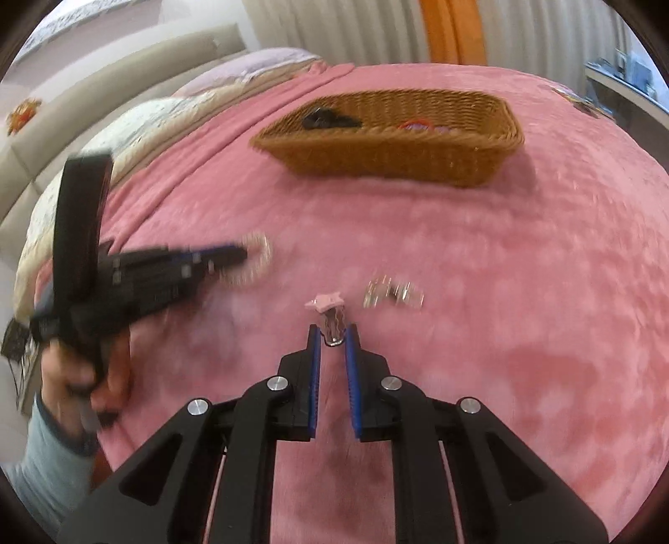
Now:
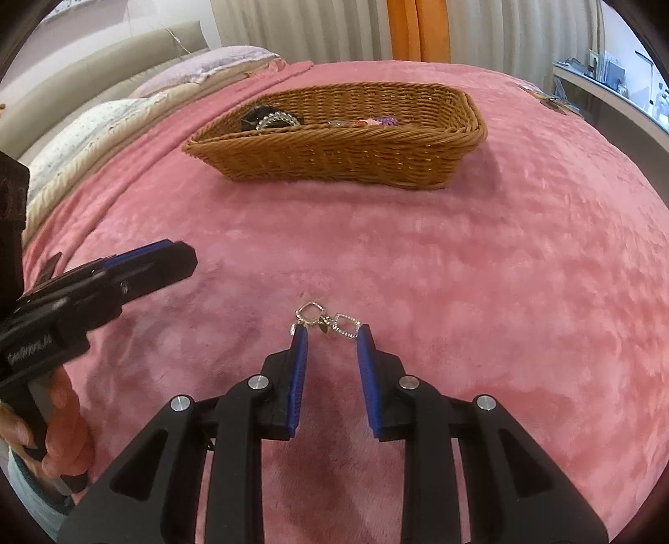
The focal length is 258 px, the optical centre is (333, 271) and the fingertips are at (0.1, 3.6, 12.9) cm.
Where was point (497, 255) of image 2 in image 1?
[534, 245]
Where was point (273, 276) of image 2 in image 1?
[341, 260]
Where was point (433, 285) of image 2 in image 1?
[481, 268]
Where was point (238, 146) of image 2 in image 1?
[308, 143]
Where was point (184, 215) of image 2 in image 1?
[251, 205]
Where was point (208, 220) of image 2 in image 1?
[279, 209]
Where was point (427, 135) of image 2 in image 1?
[474, 140]
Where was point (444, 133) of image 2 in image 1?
[489, 139]
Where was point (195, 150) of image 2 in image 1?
[262, 146]
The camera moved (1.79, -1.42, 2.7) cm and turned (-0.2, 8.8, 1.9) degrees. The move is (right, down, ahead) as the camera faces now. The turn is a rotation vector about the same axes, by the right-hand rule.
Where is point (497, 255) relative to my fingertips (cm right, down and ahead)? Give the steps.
In image 1: (534, 245)
Lens distortion: too large to triangulate
Depth by eye ~ 14.3 cm
Right of the camera ~ 10.7 cm
Down from the camera ~ -1.1 cm
From the fingertips = (right, down, depth) - fingertips = (10.7, -1.1, 14.3) - (0.1, 3.6, 12.9) = (10.6, -4.7, 1.4) cm
If I closed now, would that point be between the fingertips? no
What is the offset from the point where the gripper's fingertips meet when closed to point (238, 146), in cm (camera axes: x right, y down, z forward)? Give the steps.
In image 1: (308, 143)
Lens distortion: too large to triangulate
Depth by eye ~ 18.5 cm
Right of the camera ~ -7.8 cm
Down from the camera ~ -10.4 cm
From the fingertips = (right, down, depth) - fingertips = (-7.8, -10.4, 18.5) - (0.1, 3.6, 12.9) = (-7.9, -14.0, 5.6) cm
If I closed now, would that point be between the fingertips? no
